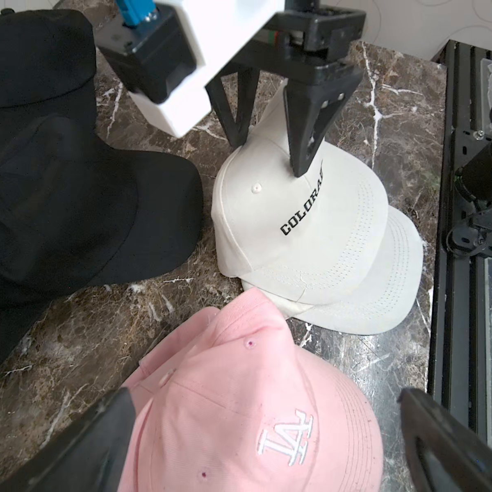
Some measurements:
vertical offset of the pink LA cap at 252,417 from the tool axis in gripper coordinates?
down: 81 millimetres
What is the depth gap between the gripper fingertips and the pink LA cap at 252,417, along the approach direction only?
46 millimetres
